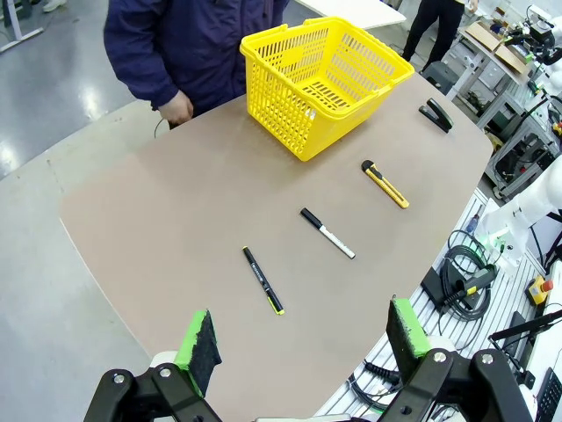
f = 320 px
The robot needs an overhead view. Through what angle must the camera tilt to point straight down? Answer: 32°
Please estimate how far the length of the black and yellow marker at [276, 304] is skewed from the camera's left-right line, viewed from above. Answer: 60°
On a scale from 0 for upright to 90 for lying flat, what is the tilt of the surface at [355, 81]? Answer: 12°
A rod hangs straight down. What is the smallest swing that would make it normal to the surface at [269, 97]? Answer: 81°
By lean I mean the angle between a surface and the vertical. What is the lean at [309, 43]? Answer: 8°
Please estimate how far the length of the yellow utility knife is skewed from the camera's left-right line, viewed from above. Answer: 51°
